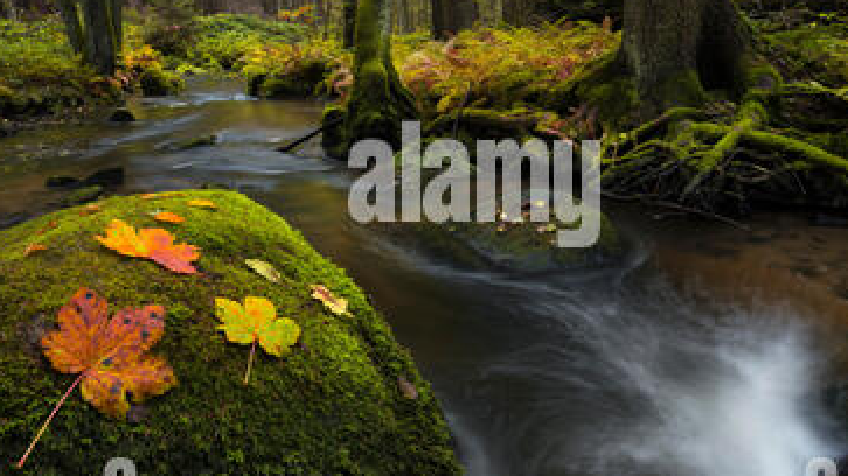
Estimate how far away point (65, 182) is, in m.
7.398
